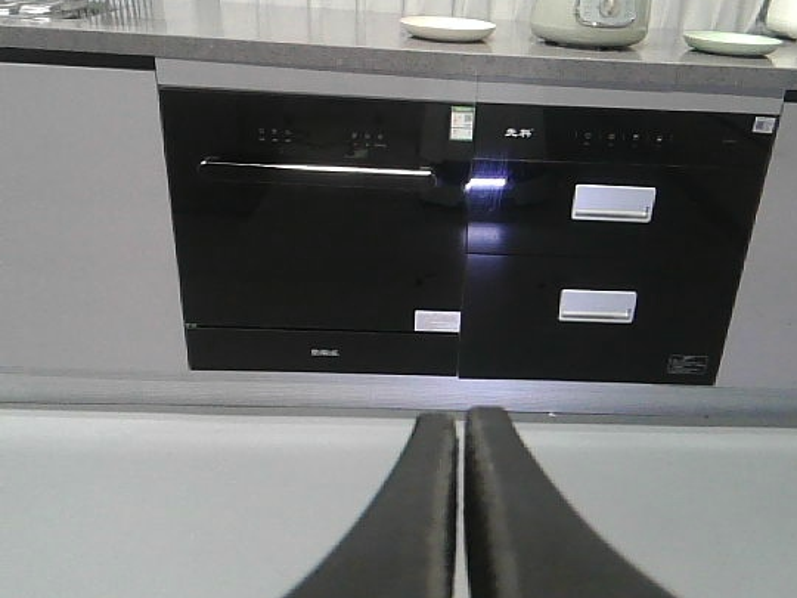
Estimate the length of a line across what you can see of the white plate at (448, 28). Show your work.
Actual span ≈ 17.6 cm
Opposite edges: (406, 28), (495, 28)
Span in the image = 495 - 406 = 89 px
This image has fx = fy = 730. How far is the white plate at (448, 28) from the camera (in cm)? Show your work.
Distance = focal length × actual span / span in the image = 730 × 17.6 / 89 = 144.4 cm
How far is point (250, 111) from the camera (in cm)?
136.4
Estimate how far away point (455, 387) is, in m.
1.653
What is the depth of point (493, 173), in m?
1.434
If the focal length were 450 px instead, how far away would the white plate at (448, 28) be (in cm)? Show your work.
Distance = focal length × actual span / span in the image = 450 × 17.6 / 89 = 89.0 cm
